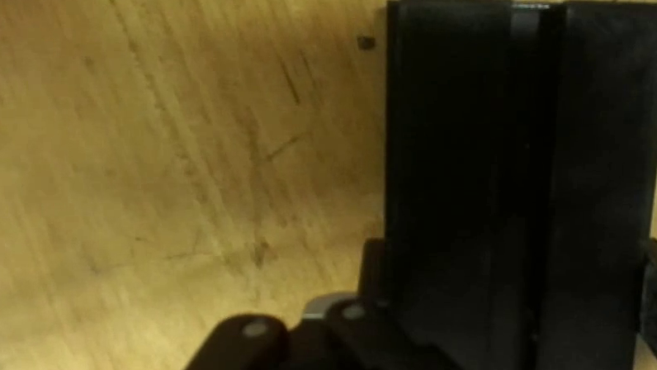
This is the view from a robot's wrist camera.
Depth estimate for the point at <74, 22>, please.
17.4 cm
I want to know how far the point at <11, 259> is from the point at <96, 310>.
2.9 cm
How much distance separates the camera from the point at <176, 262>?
18.7 cm
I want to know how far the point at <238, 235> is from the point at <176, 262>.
2.0 cm
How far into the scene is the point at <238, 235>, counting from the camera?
18.3 cm
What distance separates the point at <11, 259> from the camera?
19.2 cm
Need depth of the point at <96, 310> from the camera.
19.3 cm
